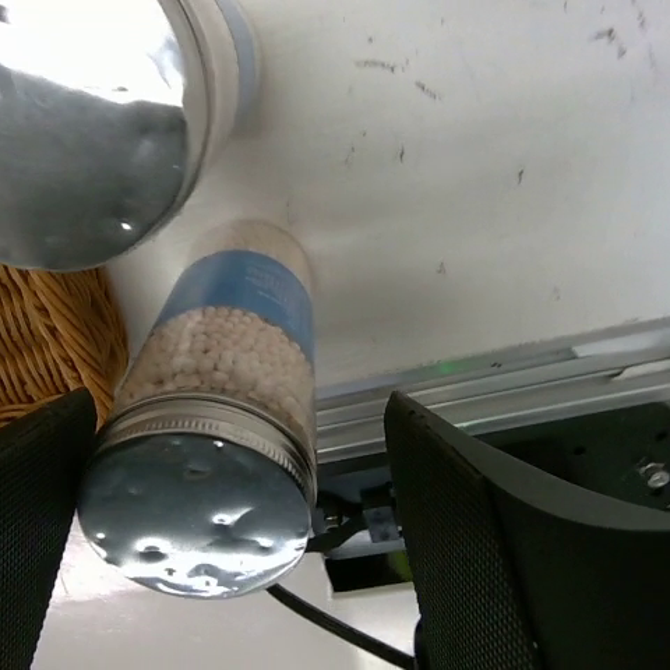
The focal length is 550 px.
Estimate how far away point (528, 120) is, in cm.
21.8
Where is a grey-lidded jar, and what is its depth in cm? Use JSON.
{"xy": [198, 494], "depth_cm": 12.2}
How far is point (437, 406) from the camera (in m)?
0.289
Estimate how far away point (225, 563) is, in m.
0.131
